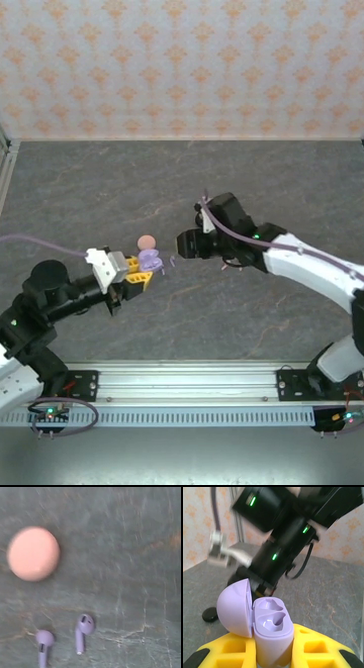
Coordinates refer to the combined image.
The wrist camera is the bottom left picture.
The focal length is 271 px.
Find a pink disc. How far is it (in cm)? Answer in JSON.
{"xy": [33, 553], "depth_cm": 23.9}
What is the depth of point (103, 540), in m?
0.233
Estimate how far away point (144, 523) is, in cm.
22.1
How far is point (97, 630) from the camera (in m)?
0.222
